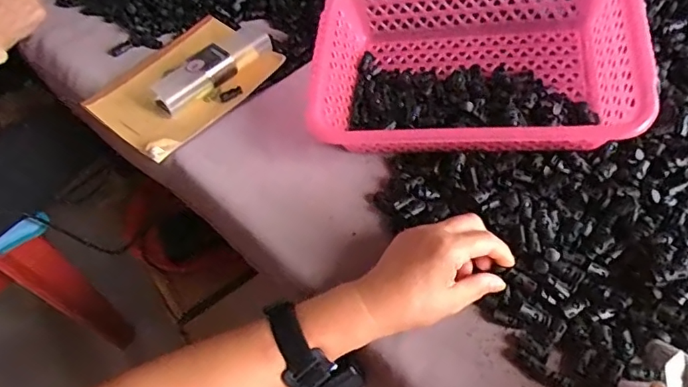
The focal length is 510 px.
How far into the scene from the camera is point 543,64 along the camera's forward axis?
55.6 centimetres

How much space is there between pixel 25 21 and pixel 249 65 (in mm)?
346

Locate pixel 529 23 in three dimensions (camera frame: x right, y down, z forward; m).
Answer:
(0.209, -0.191, 0.576)

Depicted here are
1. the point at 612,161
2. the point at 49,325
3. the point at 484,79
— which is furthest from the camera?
the point at 49,325

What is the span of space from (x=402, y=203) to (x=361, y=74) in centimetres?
18.0

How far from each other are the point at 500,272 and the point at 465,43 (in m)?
0.279

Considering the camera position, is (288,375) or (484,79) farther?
(484,79)

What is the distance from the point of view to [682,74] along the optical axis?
0.553m

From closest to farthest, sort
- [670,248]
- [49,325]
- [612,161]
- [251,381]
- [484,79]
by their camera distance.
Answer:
[251,381] < [670,248] < [612,161] < [484,79] < [49,325]

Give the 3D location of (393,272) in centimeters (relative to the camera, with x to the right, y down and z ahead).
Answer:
(4.1, 6.4, 41.5)

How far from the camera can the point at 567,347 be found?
42.2 cm

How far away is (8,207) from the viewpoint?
2.398 feet

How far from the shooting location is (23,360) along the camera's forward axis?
0.845 meters

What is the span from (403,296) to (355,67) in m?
0.298

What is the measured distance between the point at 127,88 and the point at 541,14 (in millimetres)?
496

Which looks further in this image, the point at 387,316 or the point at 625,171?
the point at 625,171

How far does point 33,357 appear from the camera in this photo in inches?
33.56

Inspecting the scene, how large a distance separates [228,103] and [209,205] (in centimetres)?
15.7

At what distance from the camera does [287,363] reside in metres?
0.395

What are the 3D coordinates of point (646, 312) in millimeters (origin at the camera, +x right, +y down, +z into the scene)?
(251, 98, 423)

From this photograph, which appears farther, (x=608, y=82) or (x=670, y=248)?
(x=608, y=82)

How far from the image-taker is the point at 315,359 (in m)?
0.402

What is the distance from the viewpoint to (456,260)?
0.407m
